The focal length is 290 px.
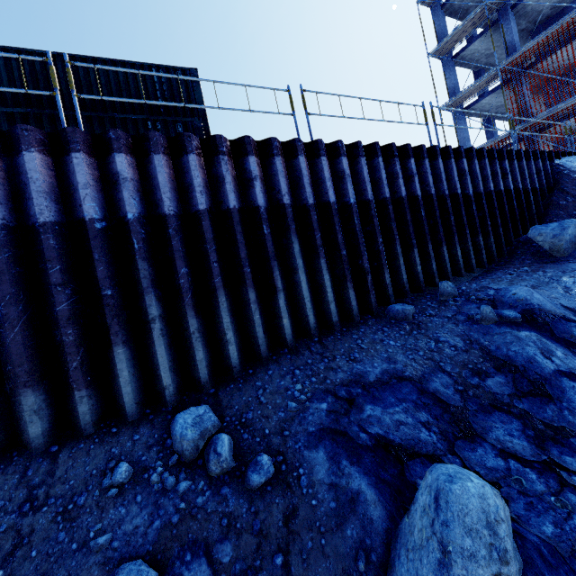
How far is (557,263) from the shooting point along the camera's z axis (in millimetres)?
6727

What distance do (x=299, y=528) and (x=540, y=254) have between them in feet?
27.8

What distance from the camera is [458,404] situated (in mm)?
3764

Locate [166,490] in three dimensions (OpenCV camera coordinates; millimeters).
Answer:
(-1334, 2210, 3150)

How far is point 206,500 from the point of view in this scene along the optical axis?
3.04 metres

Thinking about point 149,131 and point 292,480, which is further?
point 149,131

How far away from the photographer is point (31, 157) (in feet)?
11.9

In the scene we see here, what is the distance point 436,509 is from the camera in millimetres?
2127

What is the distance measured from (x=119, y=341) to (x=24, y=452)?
1563 millimetres

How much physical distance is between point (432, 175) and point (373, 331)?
14.9 ft

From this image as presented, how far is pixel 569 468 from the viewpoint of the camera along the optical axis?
2.93 metres

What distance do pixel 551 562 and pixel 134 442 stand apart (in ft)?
13.5

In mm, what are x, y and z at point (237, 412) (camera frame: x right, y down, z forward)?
(-696, 1707, 3943)

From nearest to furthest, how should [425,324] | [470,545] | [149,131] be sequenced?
1. [470,545]
2. [149,131]
3. [425,324]

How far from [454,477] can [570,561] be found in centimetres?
112

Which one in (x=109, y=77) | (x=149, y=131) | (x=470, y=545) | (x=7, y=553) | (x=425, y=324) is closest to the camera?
(x=470, y=545)

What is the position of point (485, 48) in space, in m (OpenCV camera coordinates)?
(14.57, -17.68, 21.23)

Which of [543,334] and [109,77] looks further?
[109,77]

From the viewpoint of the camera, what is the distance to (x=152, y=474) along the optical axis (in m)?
3.28

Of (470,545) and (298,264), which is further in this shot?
(298,264)

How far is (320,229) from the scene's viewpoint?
5.57m

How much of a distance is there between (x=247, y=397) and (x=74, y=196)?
363 centimetres

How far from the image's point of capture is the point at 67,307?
3.67m
